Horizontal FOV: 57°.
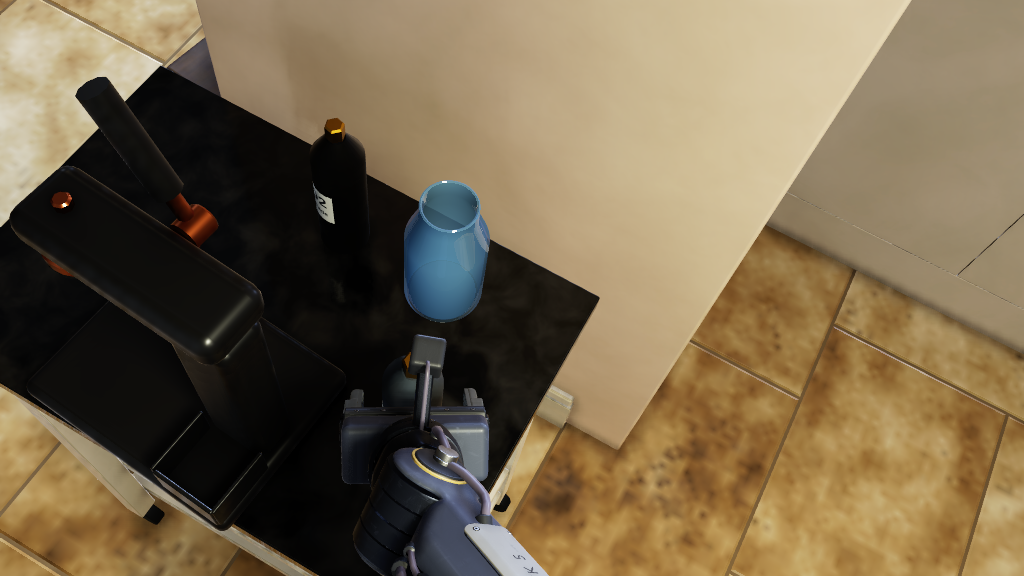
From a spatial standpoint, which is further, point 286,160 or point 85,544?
point 85,544

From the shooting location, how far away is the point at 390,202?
112.6 cm

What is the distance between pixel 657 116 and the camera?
1080 mm

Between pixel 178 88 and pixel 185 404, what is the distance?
0.43 meters

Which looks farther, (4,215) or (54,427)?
(4,215)

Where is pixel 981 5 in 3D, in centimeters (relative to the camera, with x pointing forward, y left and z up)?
(151.9, -75.1, 45.2)

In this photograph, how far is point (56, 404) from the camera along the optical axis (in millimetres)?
950

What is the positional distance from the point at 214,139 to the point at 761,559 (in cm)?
130.3

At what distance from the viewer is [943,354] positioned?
6.873 ft

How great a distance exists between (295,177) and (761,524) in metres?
1.22

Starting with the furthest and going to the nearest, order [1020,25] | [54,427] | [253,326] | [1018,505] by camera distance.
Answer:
[1018,505] > [1020,25] > [54,427] > [253,326]

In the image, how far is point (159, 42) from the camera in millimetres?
2269

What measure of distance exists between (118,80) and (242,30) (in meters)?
0.99

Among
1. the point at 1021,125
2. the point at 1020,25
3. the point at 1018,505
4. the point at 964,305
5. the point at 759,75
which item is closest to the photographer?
the point at 759,75

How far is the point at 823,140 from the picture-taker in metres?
1.91

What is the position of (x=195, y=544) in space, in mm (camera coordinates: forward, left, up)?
(1748, 583, -472)

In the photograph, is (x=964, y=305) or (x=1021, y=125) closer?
(x=1021, y=125)

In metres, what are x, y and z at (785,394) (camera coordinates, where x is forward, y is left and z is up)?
(2.011, -0.579, -0.226)

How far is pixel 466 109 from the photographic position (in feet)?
4.11

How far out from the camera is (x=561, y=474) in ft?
6.17

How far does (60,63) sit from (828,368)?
6.159 feet

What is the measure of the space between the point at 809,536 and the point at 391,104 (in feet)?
3.92

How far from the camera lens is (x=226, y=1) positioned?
1.33 metres
